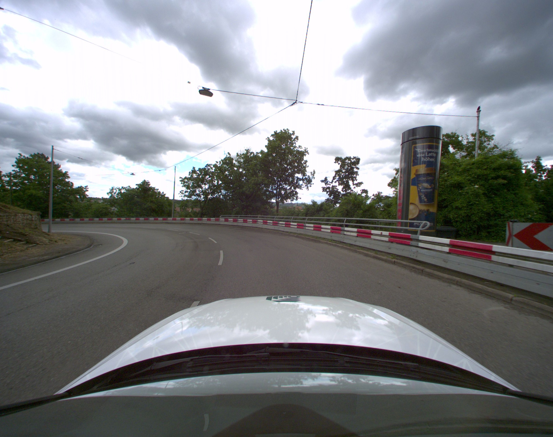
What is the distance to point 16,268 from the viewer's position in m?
7.39

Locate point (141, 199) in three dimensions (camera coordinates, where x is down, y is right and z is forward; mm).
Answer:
(-3592, -28771, 43009)

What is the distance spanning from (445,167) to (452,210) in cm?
291

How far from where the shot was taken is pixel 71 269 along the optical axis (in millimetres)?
6829

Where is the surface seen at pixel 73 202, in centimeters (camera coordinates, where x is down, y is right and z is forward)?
(-271, -3949, 3951)

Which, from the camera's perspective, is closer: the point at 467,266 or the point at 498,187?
the point at 467,266

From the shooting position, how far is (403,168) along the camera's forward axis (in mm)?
8727

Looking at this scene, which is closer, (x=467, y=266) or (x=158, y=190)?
(x=467, y=266)

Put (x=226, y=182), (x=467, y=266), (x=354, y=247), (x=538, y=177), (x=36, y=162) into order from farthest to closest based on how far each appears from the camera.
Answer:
(x=36, y=162), (x=226, y=182), (x=538, y=177), (x=354, y=247), (x=467, y=266)

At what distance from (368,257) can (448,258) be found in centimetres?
227

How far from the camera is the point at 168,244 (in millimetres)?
12891

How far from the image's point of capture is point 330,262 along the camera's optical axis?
641 cm

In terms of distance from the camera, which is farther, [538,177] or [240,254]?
[538,177]

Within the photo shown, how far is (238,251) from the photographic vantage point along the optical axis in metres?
9.06

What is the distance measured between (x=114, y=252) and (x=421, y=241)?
43.4ft

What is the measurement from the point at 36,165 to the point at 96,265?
5654 cm

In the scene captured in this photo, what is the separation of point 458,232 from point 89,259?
1892 centimetres

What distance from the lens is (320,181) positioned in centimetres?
2518

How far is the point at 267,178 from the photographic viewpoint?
86.5 feet

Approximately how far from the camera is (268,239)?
41.5 ft

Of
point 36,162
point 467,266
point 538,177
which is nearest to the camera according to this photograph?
point 467,266

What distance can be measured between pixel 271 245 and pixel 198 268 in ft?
14.7

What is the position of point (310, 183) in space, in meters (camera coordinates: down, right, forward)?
(-4.14, 3.78, 25.81)
